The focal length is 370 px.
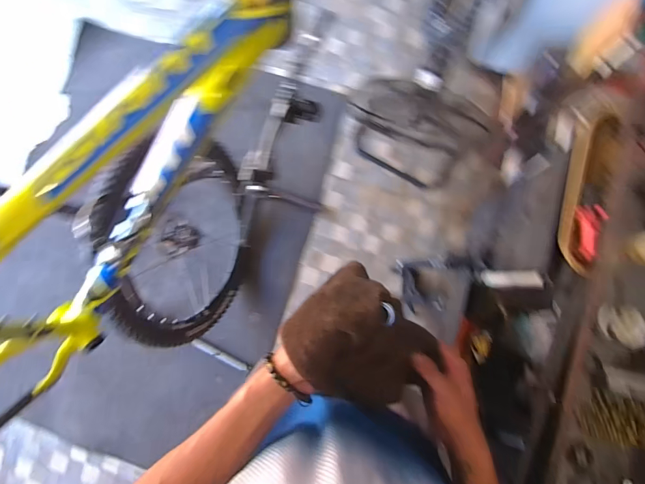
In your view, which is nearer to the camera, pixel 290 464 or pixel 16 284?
pixel 290 464

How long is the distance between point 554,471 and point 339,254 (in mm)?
1032

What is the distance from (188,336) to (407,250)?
0.934m

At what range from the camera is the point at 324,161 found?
1.599 metres

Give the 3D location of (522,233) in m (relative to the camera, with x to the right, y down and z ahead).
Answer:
(0.569, -0.023, 1.055)

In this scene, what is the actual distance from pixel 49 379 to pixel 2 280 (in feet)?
4.424

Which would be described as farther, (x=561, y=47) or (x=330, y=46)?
(x=330, y=46)

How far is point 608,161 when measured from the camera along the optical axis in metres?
0.714

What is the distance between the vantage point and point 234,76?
47.9 cm

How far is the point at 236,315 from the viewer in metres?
1.494

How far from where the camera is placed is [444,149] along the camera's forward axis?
5.112 ft

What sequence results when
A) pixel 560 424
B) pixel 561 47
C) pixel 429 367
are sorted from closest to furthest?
pixel 429 367 → pixel 560 424 → pixel 561 47

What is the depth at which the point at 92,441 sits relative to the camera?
1.519m

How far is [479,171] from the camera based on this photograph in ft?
5.042

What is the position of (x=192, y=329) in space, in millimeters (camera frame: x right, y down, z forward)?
(-442, 296, 1260)

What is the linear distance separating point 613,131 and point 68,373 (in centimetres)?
195.8

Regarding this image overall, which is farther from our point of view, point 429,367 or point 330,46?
point 330,46

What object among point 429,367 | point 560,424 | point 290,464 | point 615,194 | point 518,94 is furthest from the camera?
point 518,94

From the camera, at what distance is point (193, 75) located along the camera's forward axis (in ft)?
1.378

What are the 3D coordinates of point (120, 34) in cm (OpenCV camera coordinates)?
(-97.6, -100.1, 179.1)

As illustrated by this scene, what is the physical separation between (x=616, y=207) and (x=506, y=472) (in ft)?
1.830

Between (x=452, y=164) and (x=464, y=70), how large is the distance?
492 millimetres

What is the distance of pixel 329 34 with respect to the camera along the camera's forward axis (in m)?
1.674
